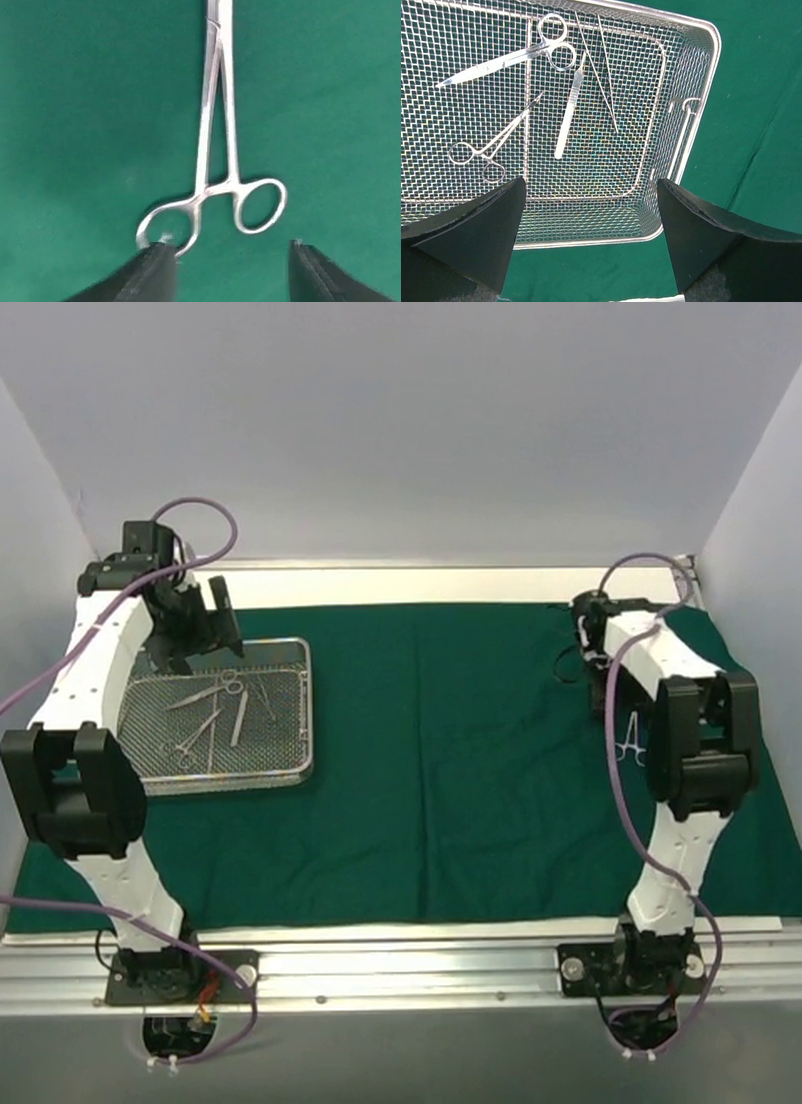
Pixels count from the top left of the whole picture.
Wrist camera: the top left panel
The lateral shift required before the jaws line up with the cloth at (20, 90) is 6.2 cm to the left.
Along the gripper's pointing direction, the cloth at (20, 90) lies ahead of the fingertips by 2.9 cm.
